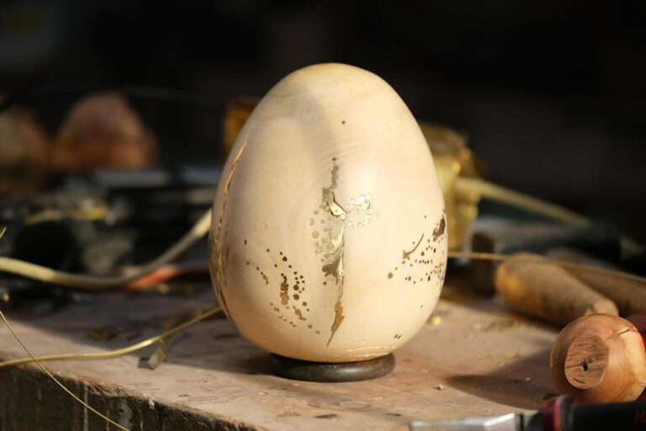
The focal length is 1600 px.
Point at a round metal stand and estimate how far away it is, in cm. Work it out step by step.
Location: (332, 369)
Edge pixels: (272, 369), (394, 368)
Apparent size = √((394 − 272)² + (369 − 368)²) = 122 px
Physical size ≈ 5.7 cm
Depth = focal length × physical size / apparent size = 1600 × 5.7 / 122 = 74.8 cm
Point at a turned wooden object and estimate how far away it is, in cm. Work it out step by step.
Location: (547, 290)
Edge pixels: (495, 273), (616, 314)
Apparent size = √((616 − 495)² + (314 − 273)²) = 128 px
Physical size ≈ 6.9 cm
Depth = focal length × physical size / apparent size = 1600 × 6.9 / 128 = 86.2 cm
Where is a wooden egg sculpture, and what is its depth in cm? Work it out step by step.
Location: (330, 220)
Edge pixels: (325, 359), (335, 64)
Apparent size = √((335 − 325)² + (359 − 64)²) = 295 px
Physical size ≈ 13.5 cm
Depth = focal length × physical size / apparent size = 1600 × 13.5 / 295 = 73.2 cm
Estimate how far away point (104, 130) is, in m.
1.198
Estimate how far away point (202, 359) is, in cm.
79.2
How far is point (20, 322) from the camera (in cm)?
85.6
